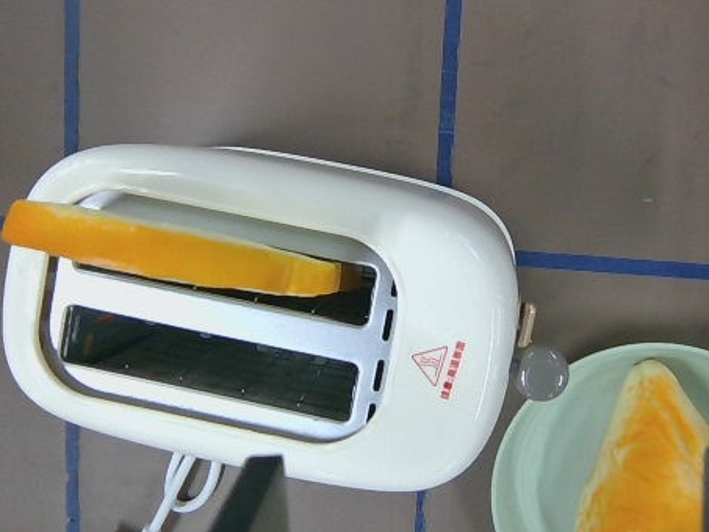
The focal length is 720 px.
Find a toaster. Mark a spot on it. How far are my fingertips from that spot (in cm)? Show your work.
Where the fingertips would meet: at (492, 475), depth ≈ 16.0 cm
Toaster: at (373, 384), depth ≈ 30.5 cm
Ahead = object depth - fingertip depth = 30.5 - 16.0 = 14.5 cm
Right of the fingertips ≈ -4.0 cm
Down from the fingertips ≈ 1.6 cm
Straight-line distance = √(ahead² + right² + down²) = √(14.5² + (-4.0)² + 1.6²) = 15.1 cm
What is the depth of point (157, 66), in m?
0.461
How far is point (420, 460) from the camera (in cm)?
30.2
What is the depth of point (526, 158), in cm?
45.0
